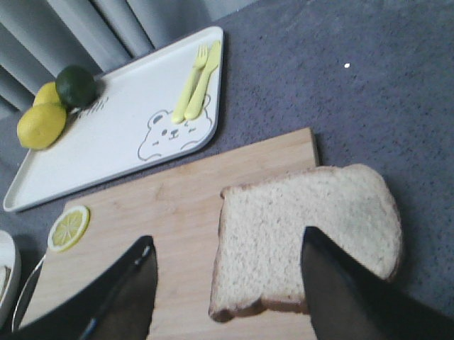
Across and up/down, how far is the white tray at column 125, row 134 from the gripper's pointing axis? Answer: It's 15.5 centimeters left and 7.5 centimeters down in the gripper's frame.
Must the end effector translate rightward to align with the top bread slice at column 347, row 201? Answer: yep
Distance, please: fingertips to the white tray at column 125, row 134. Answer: The white tray at column 125, row 134 is 44.0 centimeters away.
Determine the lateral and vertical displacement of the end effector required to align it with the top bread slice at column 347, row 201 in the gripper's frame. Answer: It's 8.6 centimeters right and 4.6 centimeters down.
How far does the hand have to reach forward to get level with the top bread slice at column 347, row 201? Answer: About 13.2 centimeters along the axis.
